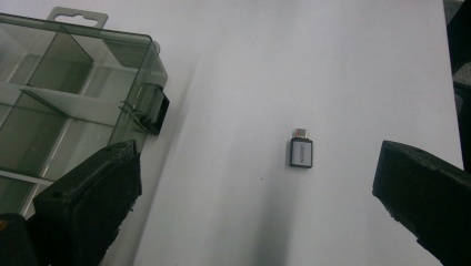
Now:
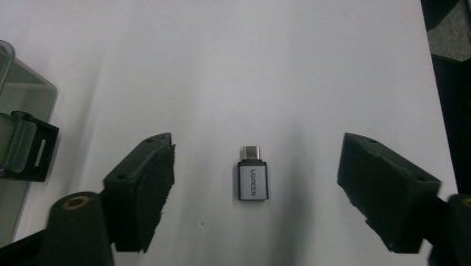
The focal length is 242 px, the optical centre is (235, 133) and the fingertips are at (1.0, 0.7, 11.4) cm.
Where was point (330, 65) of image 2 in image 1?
[367, 78]
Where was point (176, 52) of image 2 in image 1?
[250, 58]
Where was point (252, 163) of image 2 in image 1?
[302, 140]
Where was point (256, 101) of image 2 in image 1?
[307, 98]
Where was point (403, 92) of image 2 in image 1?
[426, 104]
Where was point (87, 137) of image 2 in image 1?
[184, 111]
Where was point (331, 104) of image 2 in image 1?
[365, 106]
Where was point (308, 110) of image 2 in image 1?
[346, 108]
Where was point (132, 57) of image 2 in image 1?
[219, 59]
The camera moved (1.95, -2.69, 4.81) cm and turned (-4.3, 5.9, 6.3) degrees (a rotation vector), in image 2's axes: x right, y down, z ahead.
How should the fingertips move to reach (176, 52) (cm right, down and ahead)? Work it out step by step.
Match in image 1: (250, 58)
Lens distortion: small
With the camera's turn undone = (250, 58) rotated by (4.3, -5.9, -6.3) degrees = (216, 38)
Disparity in x = 216 − 176 = 40 px
Pixels from centre = 216 − 235 = -19 px
Depth = (focal length × move right − pixels from centre × move ahead) / disparity = (242 × 1.95 − (-19) × 4.81) / 40 = (471.9 − (-91.39)) / 40 = 563.29 / 40 = 14.1 cm
Right of the camera = (x − centre x) × depth / focal length = (176 − 235) × 14.1 / 242 = -3.4 cm
Down from the camera = (y − centre y) × depth / focal length = (52 − 133) × 14.1 / 242 = -4.7 cm
From the fingertips = (right, down, depth) − fingertips = (-3.4, -4.7, 14.1) − (1.0, 0.7, 11.4) = (-4.4, -5.4, 2.7) cm
Would closing now pinch that exact spot? no
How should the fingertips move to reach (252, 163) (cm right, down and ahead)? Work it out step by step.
Match in image 1: (302, 140)
Lens distortion: small
With the camera's turn undone = (302, 140) rotated by (4.3, -5.9, -6.3) degrees = (275, 116)
Disparity in y = 116 − 163 = -47 px
Pixels from centre = 116 − 133 = -17 px
Depth = (focal length × move down − pixels from centre × move ahead) / disparity = (242 × (-2.69) − (-17) × 4.81) / (-47) = (-650.98 − (-81.77)) / (-47) = -569.21 / (-47) = 12.1 cm
Right of the camera = (x − centre x) × depth / focal length = (252 − 235) × 12.1 / 242 = 0.8 cm
Down from the camera = (y − centre y) × depth / focal length = (163 − 133) × 12.1 / 242 = 1.5 cm
From the fingertips = (right, down, depth) − fingertips = (0.8, 1.5, 12.1) − (1.0, 0.7, 11.4) = (-0.2, 0.8, 0.7) cm
Would closing now pinch that exact spot? yes
